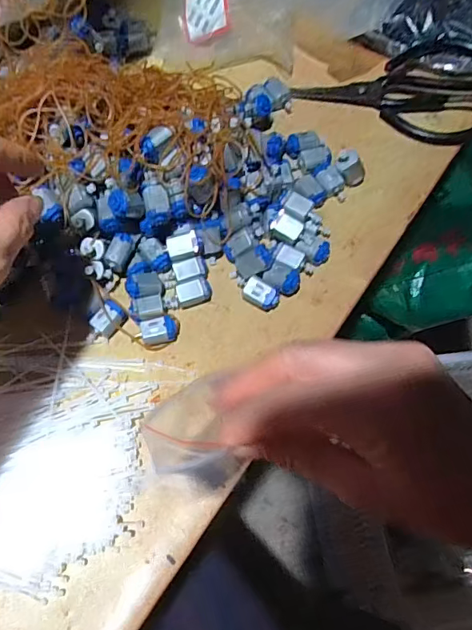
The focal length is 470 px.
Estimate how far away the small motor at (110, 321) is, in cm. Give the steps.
Edges: (120, 305), (94, 335)
True size ≈ 3.1 cm
Size in the image = sqrt((120 - 94)^2 + (335 - 305)^2) = 40 px
Depth = focal length * true size / size in the image = 470 * 3.1 / 40 = 36.4 cm
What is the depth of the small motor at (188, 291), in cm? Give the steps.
Edges: (165, 298), (211, 289)
True size ≈ 3.8 cm
Size in the image = sqrt((211 - 165)^2 + (298 - 289)^2) = 47 px
Depth = focal length * true size / size in the image = 470 * 3.8 / 47 = 38.0 cm
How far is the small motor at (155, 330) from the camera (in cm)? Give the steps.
Edges: (138, 336), (178, 327)
True size ≈ 3.2 cm
Size in the image = sqrt((178 - 138)^2 + (336 - 327)^2) = 41 px
Depth = focal length * true size / size in the image = 470 * 3.2 / 41 = 36.7 cm
